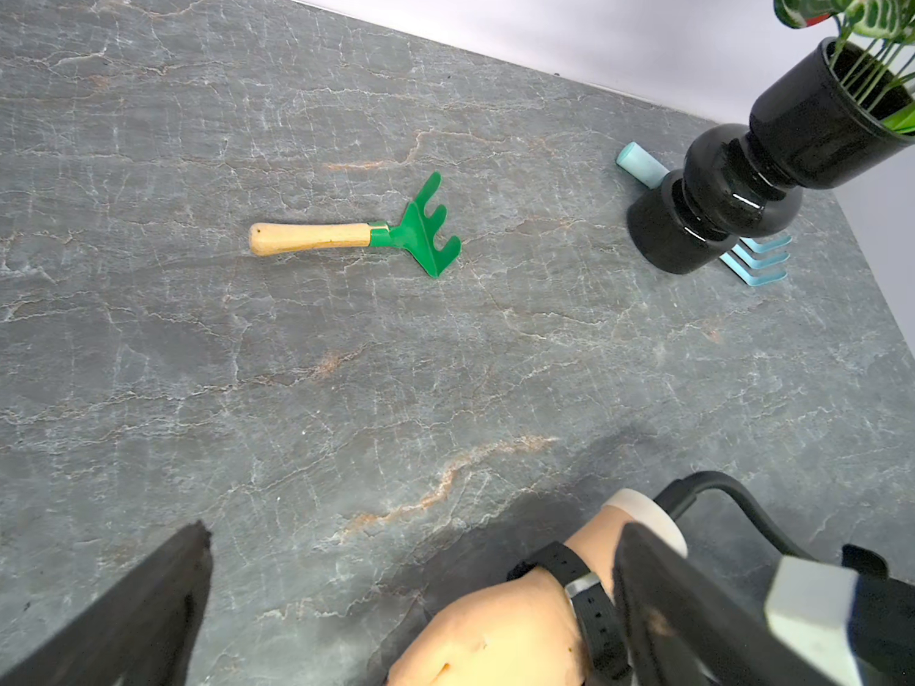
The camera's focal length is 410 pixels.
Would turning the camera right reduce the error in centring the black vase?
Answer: yes
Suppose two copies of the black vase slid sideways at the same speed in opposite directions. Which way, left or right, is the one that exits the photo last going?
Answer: left
